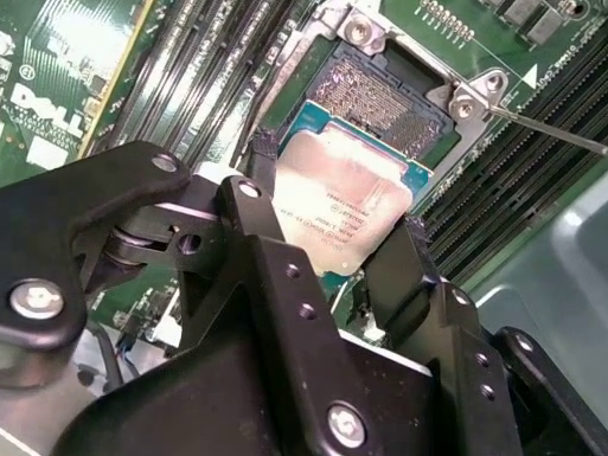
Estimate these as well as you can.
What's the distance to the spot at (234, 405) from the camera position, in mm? Approx. 64 mm
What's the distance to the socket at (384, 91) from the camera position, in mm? Approx. 164 mm
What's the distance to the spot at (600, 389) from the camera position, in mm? Approx. 150 mm
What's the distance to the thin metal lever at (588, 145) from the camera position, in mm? Approx. 126 mm
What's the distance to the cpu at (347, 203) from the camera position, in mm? Approx. 144 mm
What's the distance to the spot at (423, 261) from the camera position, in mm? Approx. 131 mm
